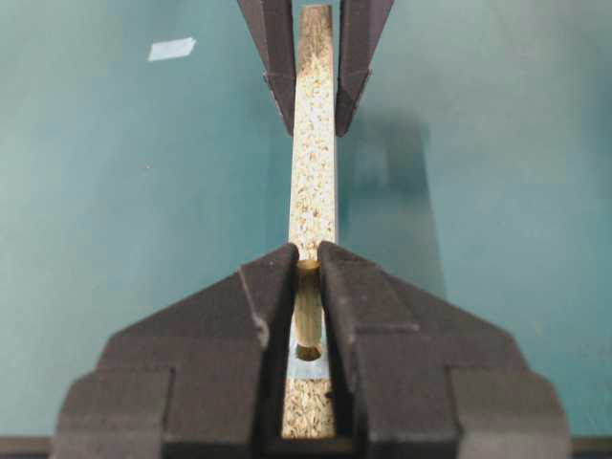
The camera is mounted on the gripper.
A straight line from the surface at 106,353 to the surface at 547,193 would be 24.0 centimeters long.
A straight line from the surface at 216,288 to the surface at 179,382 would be 3.7 centimeters long.
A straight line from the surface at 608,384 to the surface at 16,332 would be 23.1 centimeters long.
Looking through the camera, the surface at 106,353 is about 8.6 centimeters away.
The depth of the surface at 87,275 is 27.2 centimeters.
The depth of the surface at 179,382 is 8.0 centimeters.
